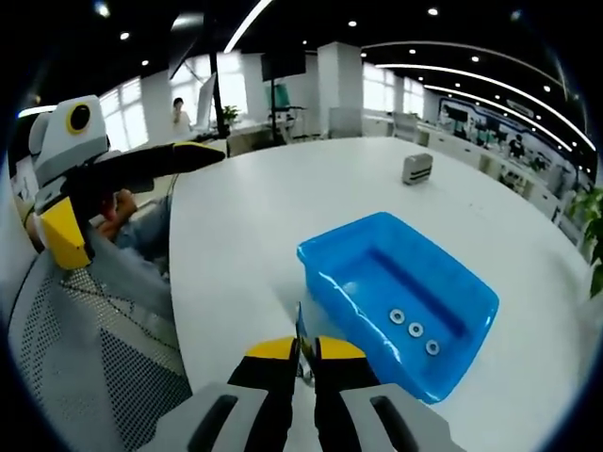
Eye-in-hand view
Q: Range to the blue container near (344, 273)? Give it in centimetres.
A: Around 21.1 cm.
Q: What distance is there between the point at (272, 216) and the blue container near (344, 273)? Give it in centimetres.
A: 15.9 cm
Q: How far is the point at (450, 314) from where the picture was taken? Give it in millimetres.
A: Close to 152 mm.
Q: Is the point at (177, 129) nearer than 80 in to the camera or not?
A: no
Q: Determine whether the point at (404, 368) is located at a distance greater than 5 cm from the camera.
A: yes
